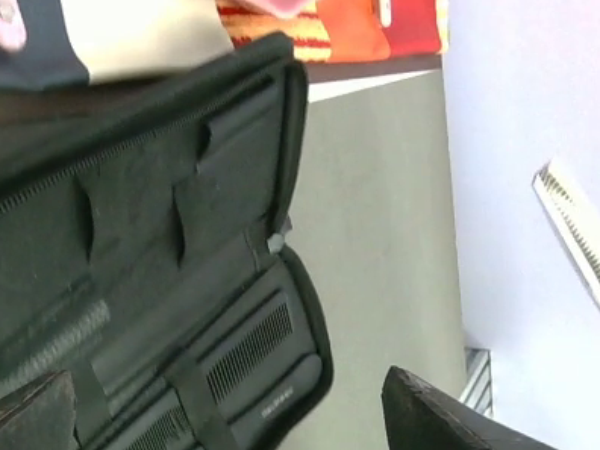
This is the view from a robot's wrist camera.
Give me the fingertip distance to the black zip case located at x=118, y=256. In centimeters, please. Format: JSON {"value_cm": 9.8}
